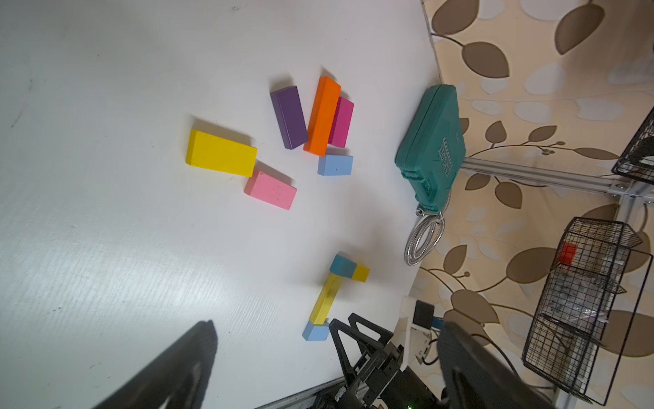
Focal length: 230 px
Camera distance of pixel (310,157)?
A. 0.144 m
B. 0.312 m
B
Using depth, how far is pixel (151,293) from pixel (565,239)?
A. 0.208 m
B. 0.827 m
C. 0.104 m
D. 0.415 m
B
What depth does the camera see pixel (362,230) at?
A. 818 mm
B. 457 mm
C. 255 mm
B
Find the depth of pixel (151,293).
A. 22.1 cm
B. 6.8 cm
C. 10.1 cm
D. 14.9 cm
A
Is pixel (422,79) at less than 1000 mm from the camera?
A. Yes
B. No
A
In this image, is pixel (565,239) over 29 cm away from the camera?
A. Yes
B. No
A
